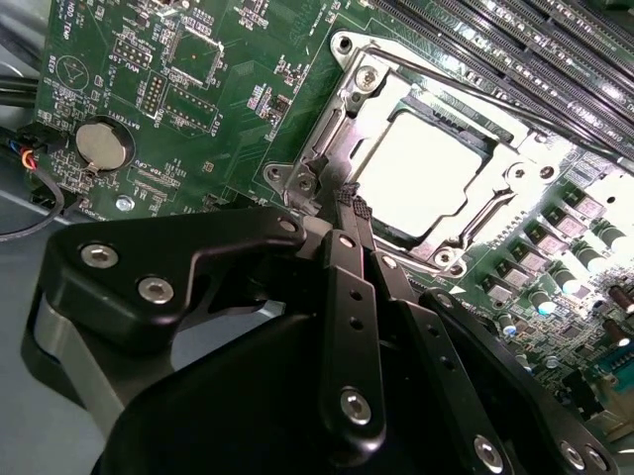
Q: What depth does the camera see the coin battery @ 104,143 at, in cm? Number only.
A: 15.4
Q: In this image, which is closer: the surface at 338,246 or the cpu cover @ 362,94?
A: surface at 338,246
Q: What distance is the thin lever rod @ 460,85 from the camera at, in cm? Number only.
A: 14.0
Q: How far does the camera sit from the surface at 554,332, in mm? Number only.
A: 198
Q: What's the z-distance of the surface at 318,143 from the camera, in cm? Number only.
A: 14.9
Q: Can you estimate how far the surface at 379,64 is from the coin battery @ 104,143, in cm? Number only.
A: 11.0
